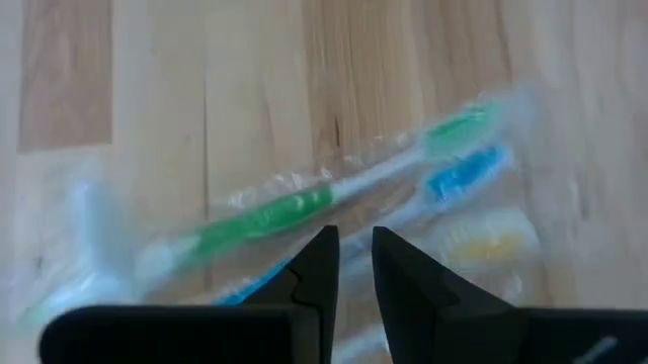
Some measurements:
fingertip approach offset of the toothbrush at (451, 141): 23 mm
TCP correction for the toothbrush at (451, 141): 36 mm to the right / 28 mm up
